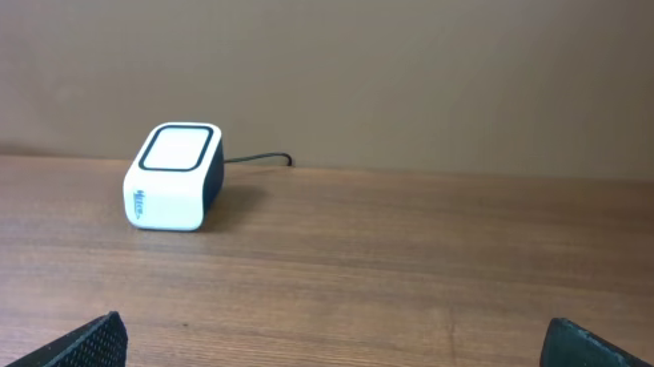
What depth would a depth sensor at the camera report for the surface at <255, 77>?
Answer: 59.2 cm
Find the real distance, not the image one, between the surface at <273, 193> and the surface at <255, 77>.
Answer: 16.3 cm
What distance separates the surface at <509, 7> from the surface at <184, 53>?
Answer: 42.3 cm
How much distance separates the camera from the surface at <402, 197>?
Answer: 55.6 cm
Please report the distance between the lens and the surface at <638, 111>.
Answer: 55.3 cm
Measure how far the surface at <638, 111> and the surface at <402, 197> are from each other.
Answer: 33.1 cm
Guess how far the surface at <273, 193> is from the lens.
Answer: 56.5 cm
